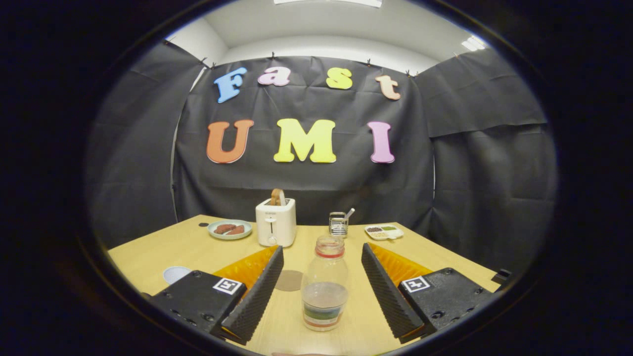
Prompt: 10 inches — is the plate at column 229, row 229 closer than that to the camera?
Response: nope

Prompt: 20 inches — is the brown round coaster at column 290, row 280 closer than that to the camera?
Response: yep

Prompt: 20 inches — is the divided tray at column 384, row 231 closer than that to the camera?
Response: nope

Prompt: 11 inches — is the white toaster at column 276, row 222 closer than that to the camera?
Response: nope

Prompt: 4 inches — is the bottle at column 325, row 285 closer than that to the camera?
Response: nope

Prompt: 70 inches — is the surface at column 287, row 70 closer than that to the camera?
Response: yep

